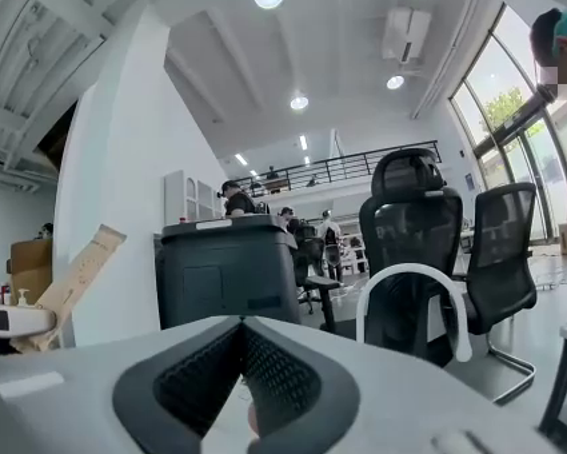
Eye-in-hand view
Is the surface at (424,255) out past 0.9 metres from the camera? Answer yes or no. No
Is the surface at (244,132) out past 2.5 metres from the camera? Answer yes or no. Yes
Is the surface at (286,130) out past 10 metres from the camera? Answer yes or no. No
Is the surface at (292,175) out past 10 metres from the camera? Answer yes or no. No
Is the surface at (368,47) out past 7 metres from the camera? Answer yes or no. No
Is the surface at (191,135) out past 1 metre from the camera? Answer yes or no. Yes
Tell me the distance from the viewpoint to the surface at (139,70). 0.60 metres
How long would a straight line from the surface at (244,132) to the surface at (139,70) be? 5.60 metres
